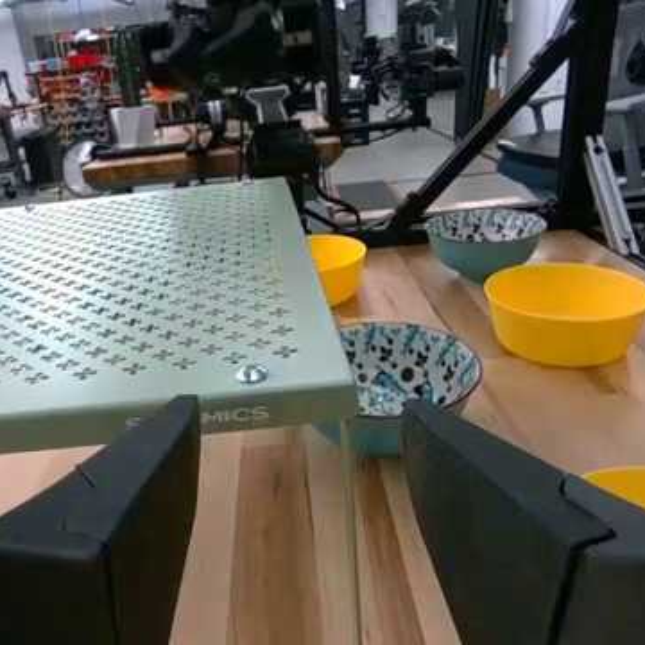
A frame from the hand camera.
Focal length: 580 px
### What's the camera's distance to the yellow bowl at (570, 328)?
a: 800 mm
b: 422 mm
b: 422 mm

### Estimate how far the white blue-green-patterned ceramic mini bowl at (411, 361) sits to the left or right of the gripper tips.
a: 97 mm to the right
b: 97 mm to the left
a: 97 mm to the right

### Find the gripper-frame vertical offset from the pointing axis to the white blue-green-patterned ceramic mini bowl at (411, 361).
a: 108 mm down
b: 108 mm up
a: 108 mm down

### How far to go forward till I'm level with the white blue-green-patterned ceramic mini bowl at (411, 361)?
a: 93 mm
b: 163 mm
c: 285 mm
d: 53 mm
c: 285 mm

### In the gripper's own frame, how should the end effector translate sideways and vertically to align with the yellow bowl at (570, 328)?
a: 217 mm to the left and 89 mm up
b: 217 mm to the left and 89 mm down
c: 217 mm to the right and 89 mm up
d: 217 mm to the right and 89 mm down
d: 217 mm to the right and 89 mm down

